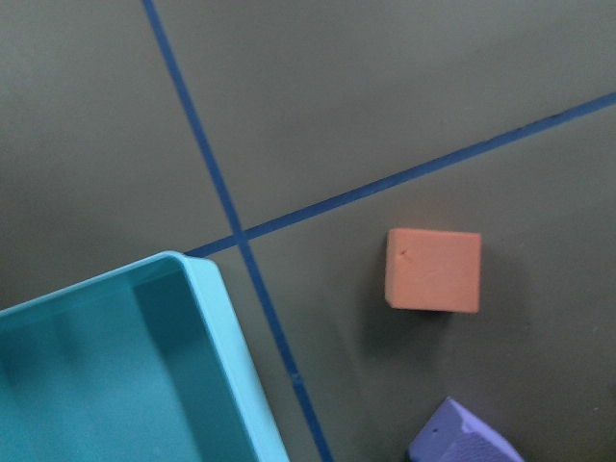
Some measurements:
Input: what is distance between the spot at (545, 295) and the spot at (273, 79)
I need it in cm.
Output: 30.1 centimeters
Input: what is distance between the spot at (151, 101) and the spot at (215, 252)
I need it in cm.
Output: 14.6 centimeters
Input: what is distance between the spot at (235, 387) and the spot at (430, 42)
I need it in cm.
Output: 32.3 centimeters
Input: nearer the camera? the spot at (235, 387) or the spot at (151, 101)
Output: the spot at (235, 387)
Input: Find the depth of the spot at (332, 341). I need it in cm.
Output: 39.0 centimeters
